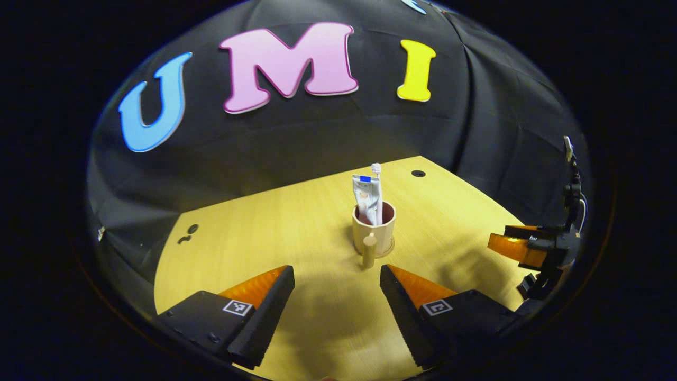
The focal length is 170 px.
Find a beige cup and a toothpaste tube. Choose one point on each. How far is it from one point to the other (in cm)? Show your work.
Beige cup: at (382, 230), depth ≈ 21.3 cm
Toothpaste tube: at (367, 216), depth ≈ 22.1 cm
Offset in the image plane ≈ 2.9 cm
Depth offset = 22.1 - 21.3 = 0.8 cm
Straight-line distance = sqrt(offset in the image plane^2 + depth offset^2) = sqrt(2.9^2 + 0.8^2) = 3.0 cm
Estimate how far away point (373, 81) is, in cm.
34.6
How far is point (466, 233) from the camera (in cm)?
25.4
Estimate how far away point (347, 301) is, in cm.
18.8
